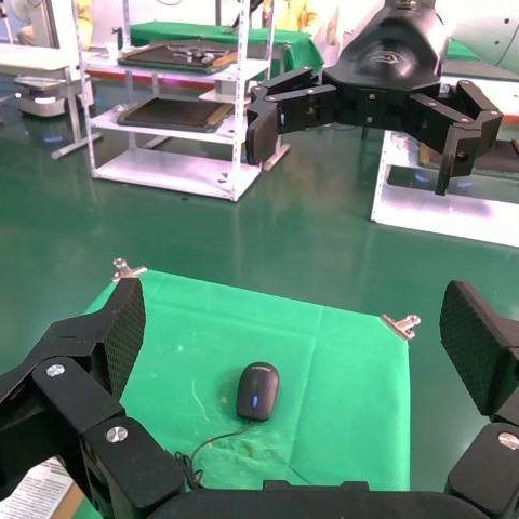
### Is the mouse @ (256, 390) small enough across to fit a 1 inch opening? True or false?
False

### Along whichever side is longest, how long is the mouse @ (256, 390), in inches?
Approx. 3.4 inches

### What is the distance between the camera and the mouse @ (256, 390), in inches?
Approx. 27.1 inches

